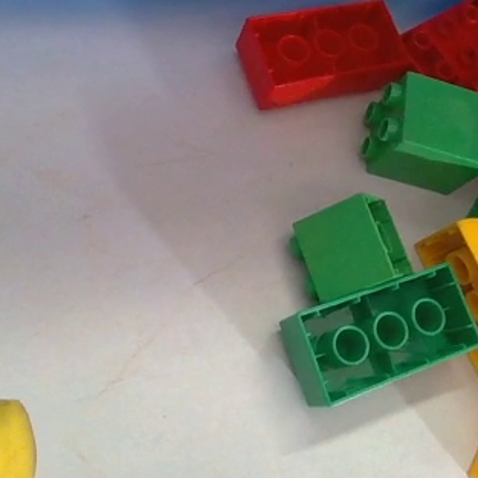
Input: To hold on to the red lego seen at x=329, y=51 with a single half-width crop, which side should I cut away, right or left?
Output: Left
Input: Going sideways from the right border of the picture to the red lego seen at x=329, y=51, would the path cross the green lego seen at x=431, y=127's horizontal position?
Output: Yes
